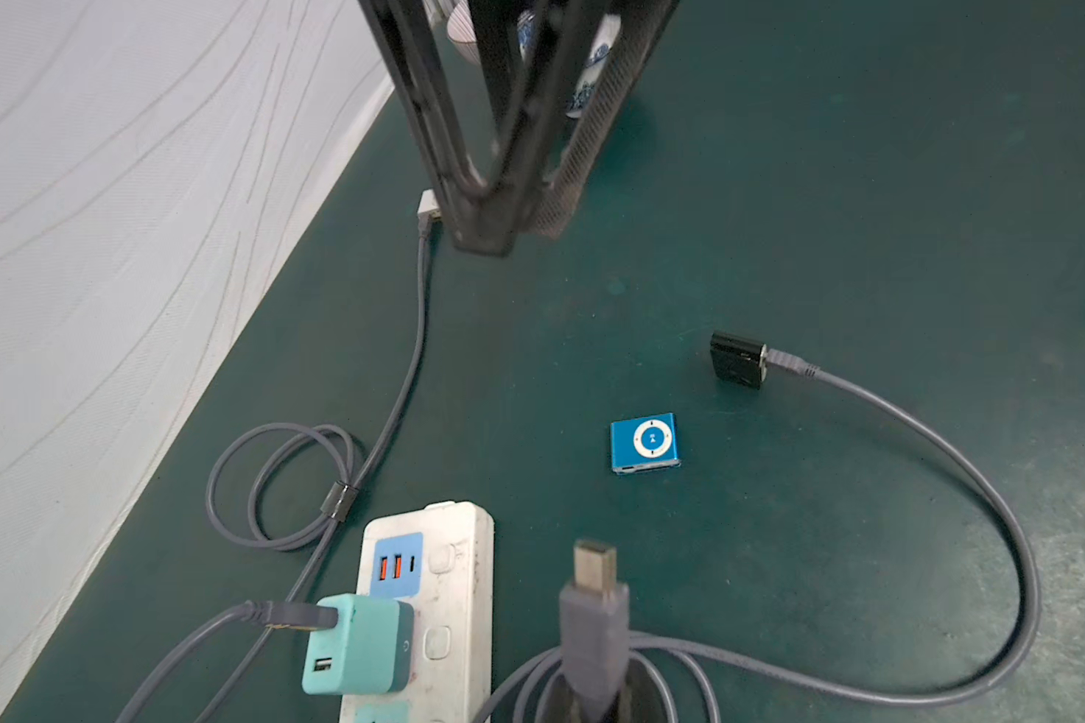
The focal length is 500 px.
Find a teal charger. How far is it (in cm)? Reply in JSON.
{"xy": [359, 653], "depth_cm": 23.0}
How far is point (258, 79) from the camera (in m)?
0.50
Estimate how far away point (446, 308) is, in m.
0.41
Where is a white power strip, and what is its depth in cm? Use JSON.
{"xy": [429, 552], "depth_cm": 28.5}
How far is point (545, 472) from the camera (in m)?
0.32
